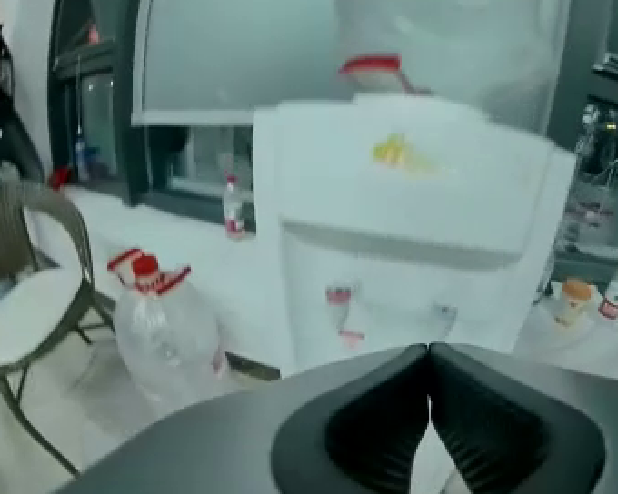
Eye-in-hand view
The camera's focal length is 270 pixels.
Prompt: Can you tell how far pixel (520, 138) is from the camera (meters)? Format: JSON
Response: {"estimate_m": 0.171}

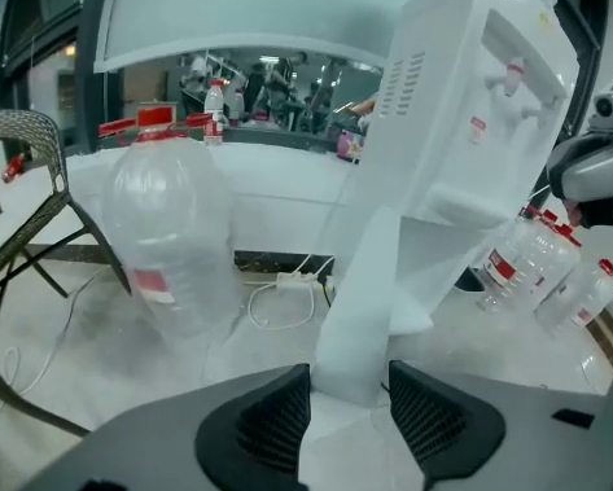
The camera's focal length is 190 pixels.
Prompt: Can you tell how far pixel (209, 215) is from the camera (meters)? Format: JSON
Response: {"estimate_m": 0.369}

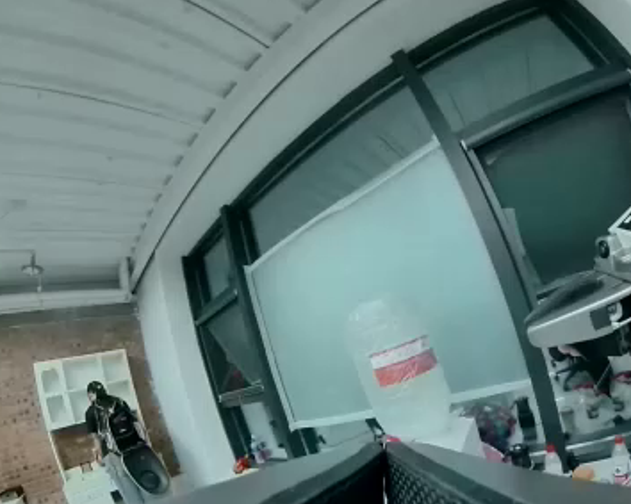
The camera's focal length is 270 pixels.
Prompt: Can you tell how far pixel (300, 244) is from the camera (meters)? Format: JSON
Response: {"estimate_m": 1.813}

